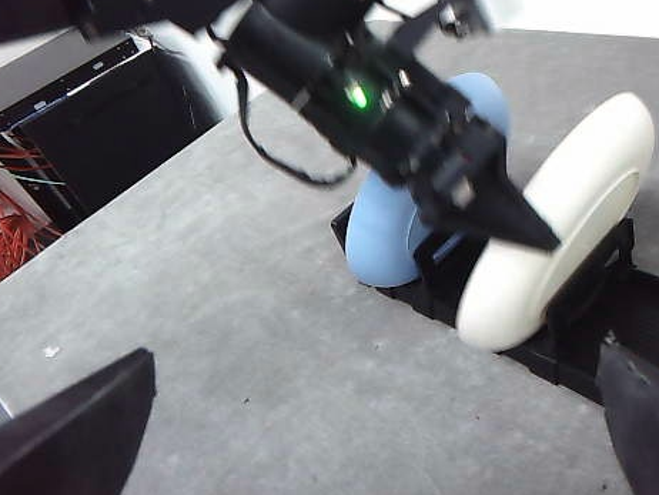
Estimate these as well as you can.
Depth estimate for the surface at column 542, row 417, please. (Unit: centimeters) 45.9
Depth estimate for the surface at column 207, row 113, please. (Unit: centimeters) 182.5
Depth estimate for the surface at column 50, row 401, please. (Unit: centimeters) 9.6
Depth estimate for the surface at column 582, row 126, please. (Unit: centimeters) 37.5
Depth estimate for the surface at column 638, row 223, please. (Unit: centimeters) 55.3
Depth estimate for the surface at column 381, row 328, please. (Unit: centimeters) 57.6
